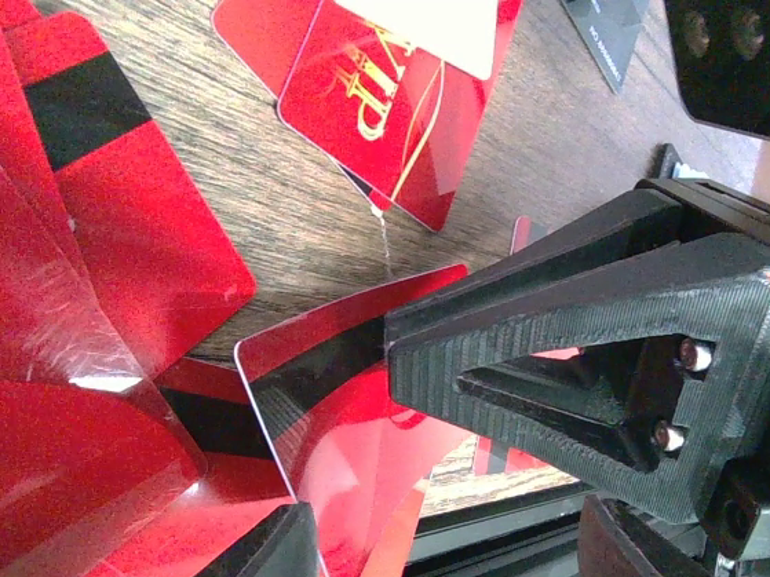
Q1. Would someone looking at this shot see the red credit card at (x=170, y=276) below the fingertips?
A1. no

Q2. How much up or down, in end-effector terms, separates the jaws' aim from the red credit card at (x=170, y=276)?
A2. up: 4.0cm

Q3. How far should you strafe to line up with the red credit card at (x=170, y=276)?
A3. left: 5.1cm

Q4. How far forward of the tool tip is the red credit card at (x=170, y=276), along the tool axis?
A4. 2.1cm

